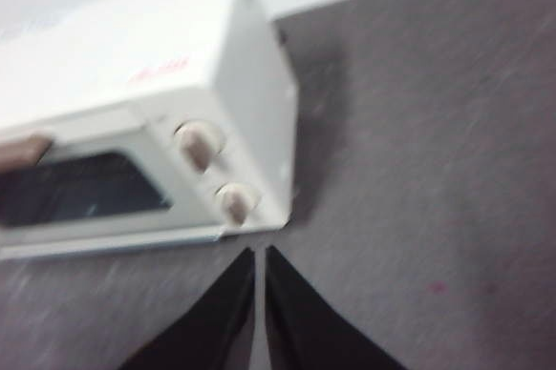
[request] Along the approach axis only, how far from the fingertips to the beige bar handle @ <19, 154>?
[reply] about 20 cm
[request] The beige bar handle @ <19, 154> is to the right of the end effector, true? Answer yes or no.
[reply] no
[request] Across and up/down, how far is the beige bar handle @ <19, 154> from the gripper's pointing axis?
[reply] 18 cm left, 4 cm down
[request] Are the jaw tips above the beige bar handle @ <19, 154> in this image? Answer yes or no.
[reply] no
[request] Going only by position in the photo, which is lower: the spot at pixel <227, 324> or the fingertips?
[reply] the spot at pixel <227, 324>
